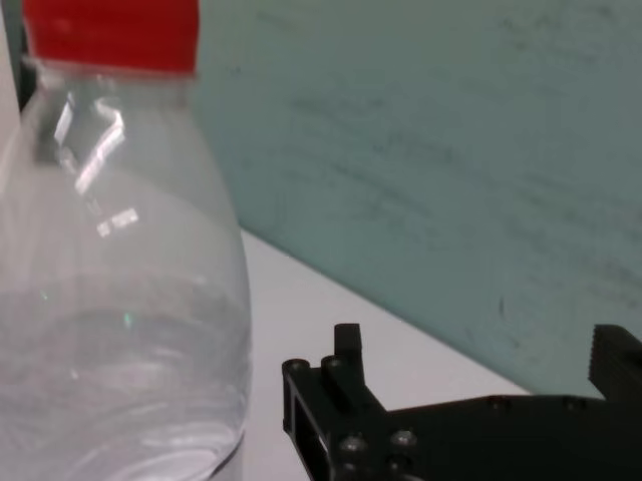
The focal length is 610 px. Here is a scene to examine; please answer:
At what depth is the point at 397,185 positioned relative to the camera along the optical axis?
471mm

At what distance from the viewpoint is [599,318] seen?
1.244 feet

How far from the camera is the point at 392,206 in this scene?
479 millimetres

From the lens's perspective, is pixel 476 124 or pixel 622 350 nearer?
pixel 622 350

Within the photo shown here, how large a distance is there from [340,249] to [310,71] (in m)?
0.15

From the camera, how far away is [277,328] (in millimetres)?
483

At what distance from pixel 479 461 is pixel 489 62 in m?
0.34

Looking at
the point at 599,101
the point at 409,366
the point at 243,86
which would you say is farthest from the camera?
the point at 243,86

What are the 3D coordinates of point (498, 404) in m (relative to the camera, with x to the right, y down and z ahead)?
(0.033, 0.031, 0.122)

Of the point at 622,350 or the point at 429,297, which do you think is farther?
the point at 429,297

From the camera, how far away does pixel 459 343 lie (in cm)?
45.8

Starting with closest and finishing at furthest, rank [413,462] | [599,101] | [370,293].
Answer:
1. [413,462]
2. [599,101]
3. [370,293]

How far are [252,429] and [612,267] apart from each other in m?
0.24

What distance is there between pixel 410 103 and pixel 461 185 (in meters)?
0.07

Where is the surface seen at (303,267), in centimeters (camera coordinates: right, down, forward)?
(-2.6, 1.7, 57.5)

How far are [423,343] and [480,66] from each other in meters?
0.21

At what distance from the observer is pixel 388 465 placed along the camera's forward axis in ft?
0.34

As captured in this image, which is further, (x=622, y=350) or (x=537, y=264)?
(x=537, y=264)

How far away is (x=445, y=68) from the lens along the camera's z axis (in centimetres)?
42.5

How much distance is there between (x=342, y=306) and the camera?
0.53 meters

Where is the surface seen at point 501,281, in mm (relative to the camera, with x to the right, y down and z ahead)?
(119, 22, 424)

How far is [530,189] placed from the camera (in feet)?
1.30

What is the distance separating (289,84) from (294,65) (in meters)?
0.02
